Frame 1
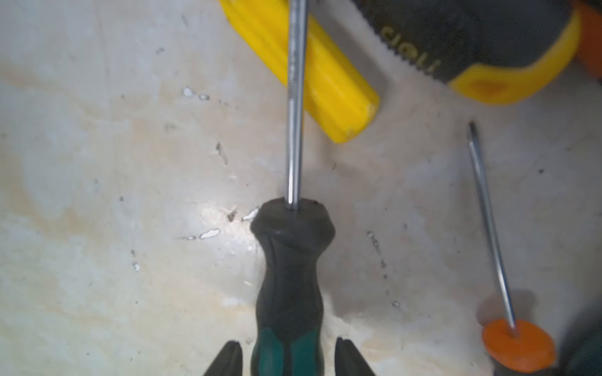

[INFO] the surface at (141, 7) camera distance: 3.2 in
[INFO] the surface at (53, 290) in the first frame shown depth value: 4.5 in
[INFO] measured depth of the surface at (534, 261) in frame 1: 3.5 in
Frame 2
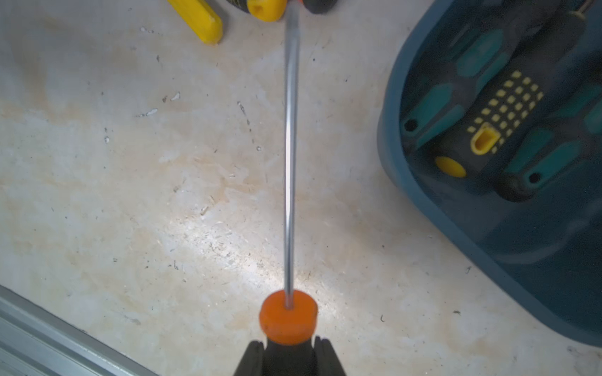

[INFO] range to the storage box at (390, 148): 4.0 in
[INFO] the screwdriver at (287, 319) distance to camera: 2.7 in
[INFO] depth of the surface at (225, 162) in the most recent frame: 6.8 in
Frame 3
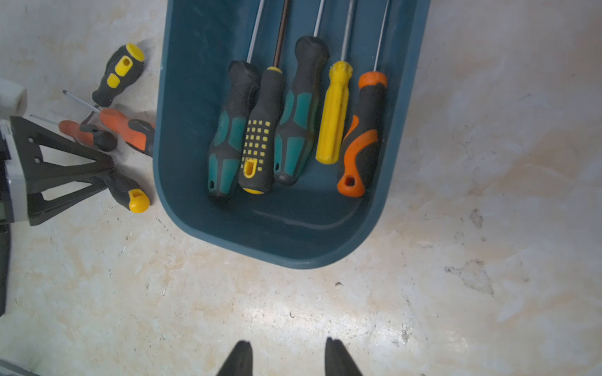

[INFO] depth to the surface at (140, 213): 10.5 in
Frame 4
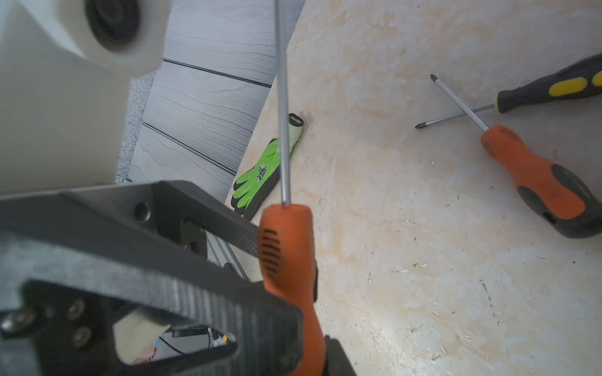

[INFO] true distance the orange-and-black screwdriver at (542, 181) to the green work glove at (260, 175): 15.5 in
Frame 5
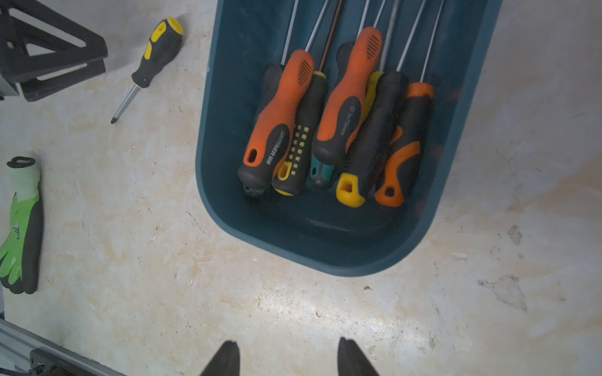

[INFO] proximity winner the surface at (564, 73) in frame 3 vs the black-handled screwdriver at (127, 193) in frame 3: The surface at (564, 73) in frame 3
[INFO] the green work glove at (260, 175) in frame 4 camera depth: 18.9 in
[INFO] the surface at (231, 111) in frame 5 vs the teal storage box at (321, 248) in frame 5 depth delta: 1.2 in
